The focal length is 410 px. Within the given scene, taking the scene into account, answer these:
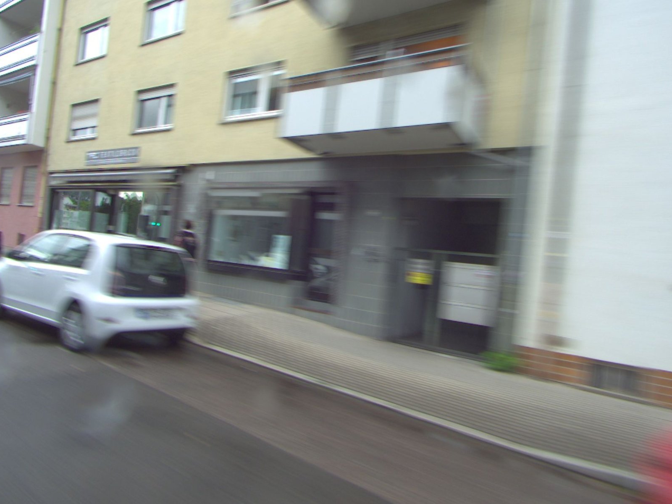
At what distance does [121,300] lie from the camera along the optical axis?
5247 millimetres

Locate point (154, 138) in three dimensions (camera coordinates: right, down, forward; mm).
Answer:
(-5291, -3175, 12373)

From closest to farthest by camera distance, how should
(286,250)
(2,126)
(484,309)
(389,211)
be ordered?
(484,309) → (389,211) → (286,250) → (2,126)

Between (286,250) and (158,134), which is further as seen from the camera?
(158,134)

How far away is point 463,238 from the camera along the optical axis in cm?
1270

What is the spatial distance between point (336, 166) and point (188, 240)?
13.0 ft

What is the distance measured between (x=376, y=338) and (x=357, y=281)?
1.17 metres

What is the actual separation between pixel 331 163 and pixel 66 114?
1193 cm

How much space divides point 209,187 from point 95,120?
6761 mm

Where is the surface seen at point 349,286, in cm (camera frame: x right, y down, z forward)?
(29, 69, 846)

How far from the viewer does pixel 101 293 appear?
17.0ft

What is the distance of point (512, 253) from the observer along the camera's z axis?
22.3 ft

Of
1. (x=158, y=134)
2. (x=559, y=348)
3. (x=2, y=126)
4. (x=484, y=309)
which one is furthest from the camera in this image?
(x=2, y=126)

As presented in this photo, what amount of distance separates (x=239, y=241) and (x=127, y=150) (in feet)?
15.5

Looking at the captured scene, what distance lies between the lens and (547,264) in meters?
6.47

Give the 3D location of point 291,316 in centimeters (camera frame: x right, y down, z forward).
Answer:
(-96, 136, 904)

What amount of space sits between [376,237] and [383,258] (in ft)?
1.47

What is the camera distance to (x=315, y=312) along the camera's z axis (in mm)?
8823

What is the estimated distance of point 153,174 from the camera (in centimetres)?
1198

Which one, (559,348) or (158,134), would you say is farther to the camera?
(158,134)

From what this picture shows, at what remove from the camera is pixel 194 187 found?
1133 centimetres

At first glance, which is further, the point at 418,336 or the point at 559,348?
the point at 418,336

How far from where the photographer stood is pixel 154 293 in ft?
18.5
